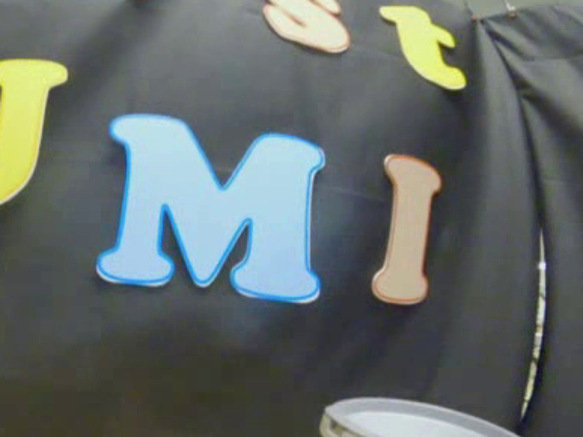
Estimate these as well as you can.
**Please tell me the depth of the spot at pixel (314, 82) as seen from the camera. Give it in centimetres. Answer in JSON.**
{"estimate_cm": 76.0}

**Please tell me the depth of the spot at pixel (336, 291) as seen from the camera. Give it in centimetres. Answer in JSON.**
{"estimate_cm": 70.8}

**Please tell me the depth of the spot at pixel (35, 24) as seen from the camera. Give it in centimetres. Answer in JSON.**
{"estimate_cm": 60.6}

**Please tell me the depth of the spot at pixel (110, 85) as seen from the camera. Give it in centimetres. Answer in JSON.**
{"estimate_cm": 62.8}

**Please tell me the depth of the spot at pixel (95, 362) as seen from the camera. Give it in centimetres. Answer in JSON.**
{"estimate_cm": 54.8}

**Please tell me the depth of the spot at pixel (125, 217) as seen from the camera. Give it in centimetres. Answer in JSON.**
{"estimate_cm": 59.4}

